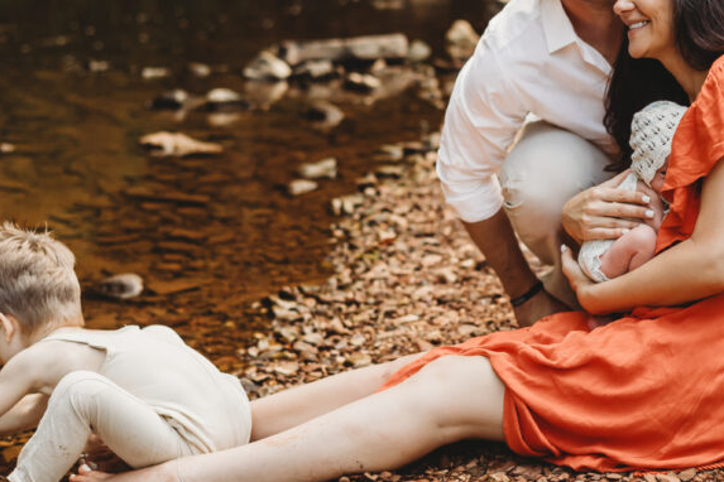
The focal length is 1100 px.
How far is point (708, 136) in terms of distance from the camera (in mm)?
2730

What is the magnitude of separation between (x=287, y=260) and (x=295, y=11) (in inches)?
292

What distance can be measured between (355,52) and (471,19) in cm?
248

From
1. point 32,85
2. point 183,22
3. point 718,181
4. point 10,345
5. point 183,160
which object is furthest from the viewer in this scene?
point 183,22

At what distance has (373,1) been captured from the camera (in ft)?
42.3

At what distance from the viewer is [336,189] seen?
6.27m

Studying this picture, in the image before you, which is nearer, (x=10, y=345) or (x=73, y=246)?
(x=10, y=345)

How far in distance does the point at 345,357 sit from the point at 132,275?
4.17 ft

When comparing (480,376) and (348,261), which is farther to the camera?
(348,261)

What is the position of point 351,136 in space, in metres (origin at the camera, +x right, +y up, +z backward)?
(-0.07, 0.70, -7.35)

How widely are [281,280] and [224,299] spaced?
313mm

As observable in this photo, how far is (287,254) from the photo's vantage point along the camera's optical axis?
5.36 metres

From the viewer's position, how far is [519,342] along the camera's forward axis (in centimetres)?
303

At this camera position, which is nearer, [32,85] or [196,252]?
[196,252]

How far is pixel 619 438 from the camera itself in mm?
2889

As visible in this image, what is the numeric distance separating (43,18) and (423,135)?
6191mm

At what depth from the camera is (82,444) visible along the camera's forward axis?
10.3ft

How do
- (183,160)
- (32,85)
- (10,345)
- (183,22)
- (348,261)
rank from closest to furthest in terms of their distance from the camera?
1. (10,345)
2. (348,261)
3. (183,160)
4. (32,85)
5. (183,22)

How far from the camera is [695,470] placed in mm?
2810

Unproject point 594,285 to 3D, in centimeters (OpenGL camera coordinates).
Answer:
(65, -13, -305)

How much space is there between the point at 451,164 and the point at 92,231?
8.16 ft

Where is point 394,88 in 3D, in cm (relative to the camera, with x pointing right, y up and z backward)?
(26, 121, -866)

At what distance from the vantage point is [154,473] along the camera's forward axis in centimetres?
316
